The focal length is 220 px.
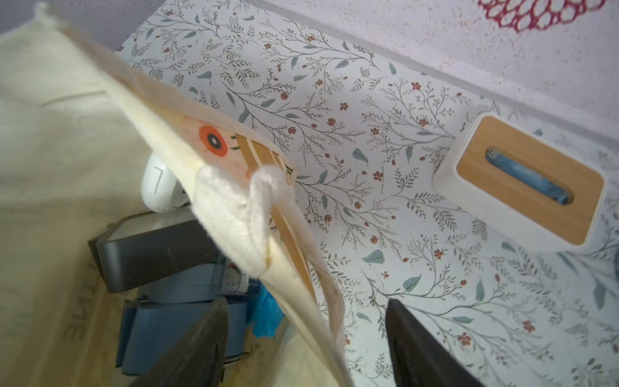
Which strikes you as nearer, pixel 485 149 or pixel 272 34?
pixel 485 149

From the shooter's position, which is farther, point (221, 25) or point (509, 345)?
point (221, 25)

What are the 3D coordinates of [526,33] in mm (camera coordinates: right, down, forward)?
(355, -235, 347)

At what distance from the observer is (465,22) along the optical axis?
1.230ft

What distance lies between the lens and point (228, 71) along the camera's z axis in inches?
17.78

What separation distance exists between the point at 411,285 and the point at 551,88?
0.422m

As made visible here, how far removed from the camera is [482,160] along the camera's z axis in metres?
0.309

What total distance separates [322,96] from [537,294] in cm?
44.7

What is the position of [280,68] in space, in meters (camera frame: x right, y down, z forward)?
(-0.055, -0.234, 0.448)

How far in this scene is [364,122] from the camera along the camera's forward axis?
1.322 ft

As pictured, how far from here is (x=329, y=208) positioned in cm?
35.7

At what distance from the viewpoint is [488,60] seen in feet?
1.322

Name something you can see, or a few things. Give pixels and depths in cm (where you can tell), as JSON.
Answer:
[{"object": "wooden lid", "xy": [525, 181], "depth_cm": 30.1}, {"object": "black box-shaped clock", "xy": [150, 254]}]

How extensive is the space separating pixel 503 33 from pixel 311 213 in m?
0.427

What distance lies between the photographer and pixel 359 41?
0.461 m

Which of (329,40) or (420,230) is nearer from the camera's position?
(420,230)

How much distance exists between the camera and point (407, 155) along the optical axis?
0.381 meters

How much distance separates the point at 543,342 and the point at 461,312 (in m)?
0.106
